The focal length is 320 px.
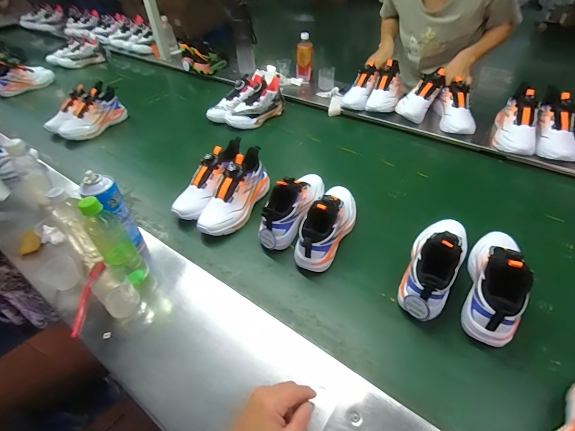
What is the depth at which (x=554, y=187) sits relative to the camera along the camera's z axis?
34.41 inches

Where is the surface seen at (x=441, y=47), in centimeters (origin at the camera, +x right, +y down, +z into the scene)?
(53.8, -58.5, 110.8)

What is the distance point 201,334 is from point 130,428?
375mm

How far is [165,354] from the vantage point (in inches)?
22.15

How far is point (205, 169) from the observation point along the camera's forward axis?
2.728ft

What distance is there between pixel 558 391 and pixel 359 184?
29.53 inches

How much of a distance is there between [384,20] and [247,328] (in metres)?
1.217

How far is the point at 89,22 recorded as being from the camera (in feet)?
6.641

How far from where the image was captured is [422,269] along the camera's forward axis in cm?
57.5

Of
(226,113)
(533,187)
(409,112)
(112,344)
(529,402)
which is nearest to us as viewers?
(529,402)

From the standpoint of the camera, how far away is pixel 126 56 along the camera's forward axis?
75.50 inches

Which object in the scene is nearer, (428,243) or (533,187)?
(428,243)

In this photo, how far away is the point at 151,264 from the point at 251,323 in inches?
10.95

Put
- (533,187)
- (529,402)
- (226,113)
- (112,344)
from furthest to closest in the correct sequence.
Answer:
(226,113) → (533,187) → (112,344) → (529,402)

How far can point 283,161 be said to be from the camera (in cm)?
112.4

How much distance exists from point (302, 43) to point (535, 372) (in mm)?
1269

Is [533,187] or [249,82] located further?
[249,82]

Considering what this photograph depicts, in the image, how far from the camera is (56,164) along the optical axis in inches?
42.49

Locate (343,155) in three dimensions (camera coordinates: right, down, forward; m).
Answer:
(0.199, -0.212, 1.131)

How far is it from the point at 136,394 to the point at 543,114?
1.195 meters

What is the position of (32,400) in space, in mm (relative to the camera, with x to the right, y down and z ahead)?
(-731, 528, 911)

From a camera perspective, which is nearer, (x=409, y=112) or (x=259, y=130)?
(x=409, y=112)

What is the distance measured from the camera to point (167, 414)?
48.8 centimetres
